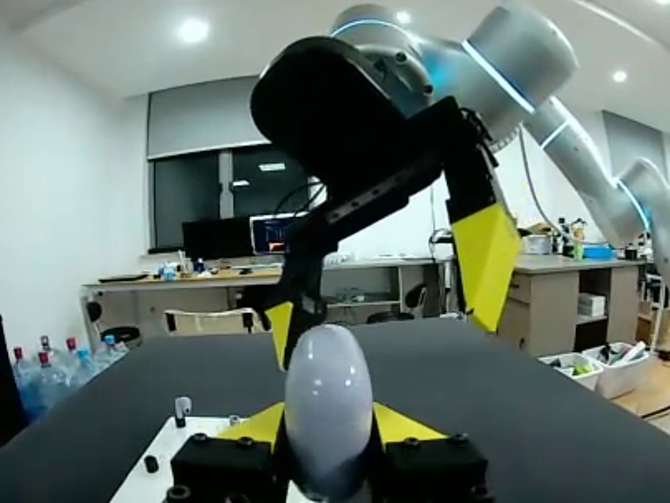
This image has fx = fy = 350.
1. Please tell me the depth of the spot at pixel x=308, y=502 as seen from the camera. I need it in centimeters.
19.8 cm
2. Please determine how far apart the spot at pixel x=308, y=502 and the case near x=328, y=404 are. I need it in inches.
7.0 in
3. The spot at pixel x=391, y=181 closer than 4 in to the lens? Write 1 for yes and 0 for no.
0
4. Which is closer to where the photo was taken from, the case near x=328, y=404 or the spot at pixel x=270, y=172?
The case near x=328, y=404
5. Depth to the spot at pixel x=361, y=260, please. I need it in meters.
2.470 m
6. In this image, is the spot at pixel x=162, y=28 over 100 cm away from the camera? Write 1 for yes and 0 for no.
1
